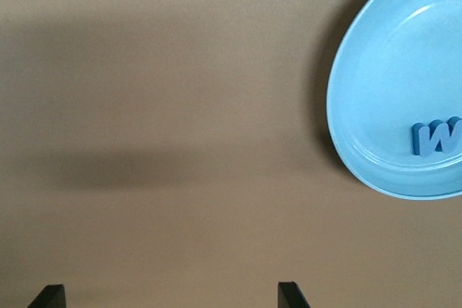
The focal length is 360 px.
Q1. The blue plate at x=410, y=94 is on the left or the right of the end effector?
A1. right

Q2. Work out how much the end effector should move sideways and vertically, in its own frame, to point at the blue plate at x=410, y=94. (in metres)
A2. 0.184 metres right, 0.095 metres up

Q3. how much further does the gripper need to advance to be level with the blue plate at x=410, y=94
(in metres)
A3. 0.132 metres

